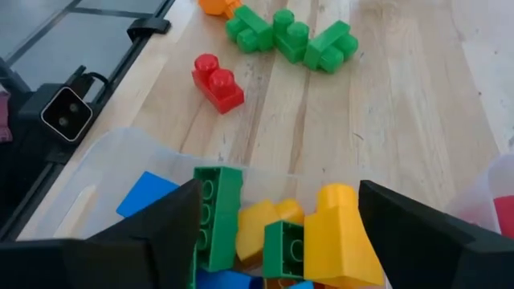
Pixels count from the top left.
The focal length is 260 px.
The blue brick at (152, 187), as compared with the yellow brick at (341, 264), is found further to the left in the image.
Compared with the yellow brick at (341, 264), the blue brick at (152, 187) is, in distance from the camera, farther.
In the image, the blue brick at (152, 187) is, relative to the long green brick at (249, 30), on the left.
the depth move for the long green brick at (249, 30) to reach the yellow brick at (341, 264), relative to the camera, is closer
